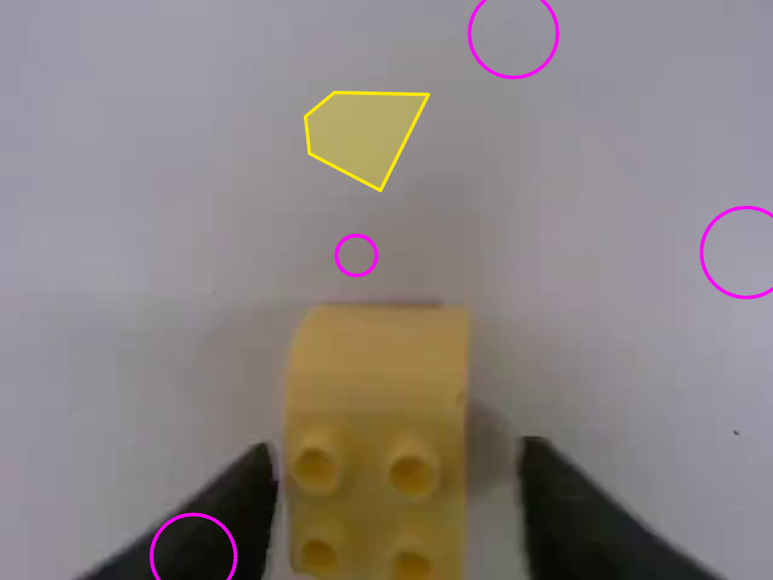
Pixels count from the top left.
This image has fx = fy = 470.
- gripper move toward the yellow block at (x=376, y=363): Left: 0.3 cm; up: 3.3 cm; back: 1.3 cm
